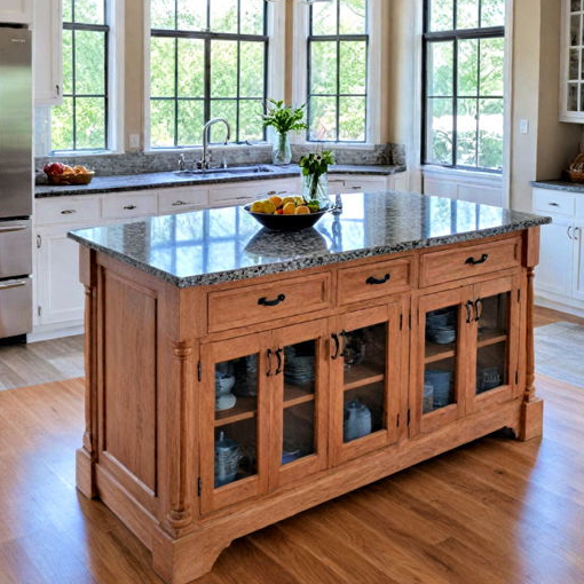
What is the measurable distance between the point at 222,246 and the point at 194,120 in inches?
143

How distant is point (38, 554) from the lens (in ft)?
9.38

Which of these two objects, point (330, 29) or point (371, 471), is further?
point (330, 29)

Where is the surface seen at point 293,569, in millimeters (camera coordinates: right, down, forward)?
(6, 889, 2799)

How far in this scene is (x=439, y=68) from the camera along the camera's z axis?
6.54 m

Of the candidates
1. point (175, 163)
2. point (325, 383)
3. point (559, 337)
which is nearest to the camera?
point (325, 383)

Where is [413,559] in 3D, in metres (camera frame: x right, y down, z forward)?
(0.40, 0.87, 2.85)

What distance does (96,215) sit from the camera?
532 centimetres

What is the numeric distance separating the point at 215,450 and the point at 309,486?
436 mm

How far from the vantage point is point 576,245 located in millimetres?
5718

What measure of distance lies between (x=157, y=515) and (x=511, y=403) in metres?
1.69

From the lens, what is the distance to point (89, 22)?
5.80 m

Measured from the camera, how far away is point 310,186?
356 cm

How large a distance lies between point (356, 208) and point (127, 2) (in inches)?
114

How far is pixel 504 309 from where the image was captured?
3670mm

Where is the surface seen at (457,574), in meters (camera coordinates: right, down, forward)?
(0.52, 0.89, 2.76)

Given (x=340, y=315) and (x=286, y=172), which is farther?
(x=286, y=172)

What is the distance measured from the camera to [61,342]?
527 cm

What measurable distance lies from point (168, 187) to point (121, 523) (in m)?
2.93

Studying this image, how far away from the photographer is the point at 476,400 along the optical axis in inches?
142

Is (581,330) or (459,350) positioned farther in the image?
(581,330)

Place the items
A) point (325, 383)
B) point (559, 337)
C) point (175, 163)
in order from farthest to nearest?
point (175, 163)
point (559, 337)
point (325, 383)

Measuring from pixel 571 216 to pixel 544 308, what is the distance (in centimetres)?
71
